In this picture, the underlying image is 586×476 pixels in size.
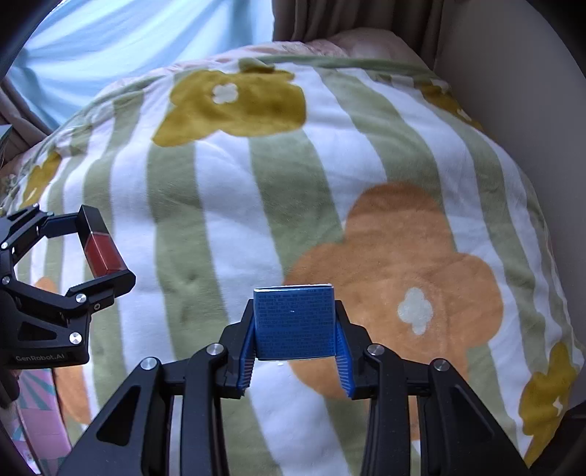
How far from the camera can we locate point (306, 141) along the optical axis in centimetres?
26.5

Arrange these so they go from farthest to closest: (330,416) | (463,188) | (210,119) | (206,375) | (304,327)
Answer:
(210,119), (463,188), (330,416), (304,327), (206,375)

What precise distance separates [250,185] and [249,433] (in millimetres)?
286

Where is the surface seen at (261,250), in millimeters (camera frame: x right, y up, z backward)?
(-36, -1, -254)

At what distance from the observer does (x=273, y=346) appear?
9.3 cm

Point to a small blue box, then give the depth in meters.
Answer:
[295,322], 0.095 meters

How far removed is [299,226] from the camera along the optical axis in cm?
25.9

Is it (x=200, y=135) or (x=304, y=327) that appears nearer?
(x=304, y=327)

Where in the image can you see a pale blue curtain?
(128,40)

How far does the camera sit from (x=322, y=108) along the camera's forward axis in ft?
0.950

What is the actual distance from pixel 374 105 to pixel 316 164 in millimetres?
152

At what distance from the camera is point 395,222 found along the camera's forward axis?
0.833 ft

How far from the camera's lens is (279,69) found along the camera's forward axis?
0.353m

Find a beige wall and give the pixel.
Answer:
(513, 92)

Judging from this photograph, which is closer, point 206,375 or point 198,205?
point 206,375

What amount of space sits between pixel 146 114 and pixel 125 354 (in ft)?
1.473

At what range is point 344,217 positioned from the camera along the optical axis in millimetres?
258

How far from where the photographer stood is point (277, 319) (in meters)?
0.096

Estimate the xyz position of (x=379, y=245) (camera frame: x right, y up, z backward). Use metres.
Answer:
(0.100, 0.005, -0.248)

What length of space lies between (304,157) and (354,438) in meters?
0.329
